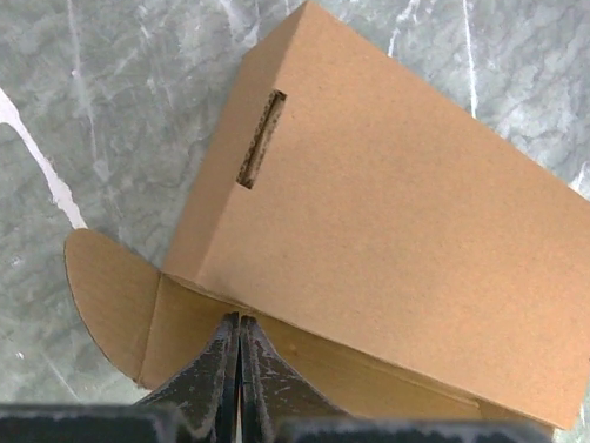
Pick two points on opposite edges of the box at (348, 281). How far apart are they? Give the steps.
Actual size ~ 17.2 cm
Opposite edges: (200, 173), (544, 423)
Apparent size = sqrt((544 - 200)**2 + (423 - 173)**2) = 425 px
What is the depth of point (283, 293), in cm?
13.6
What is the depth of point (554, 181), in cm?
17.8
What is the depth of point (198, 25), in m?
0.17
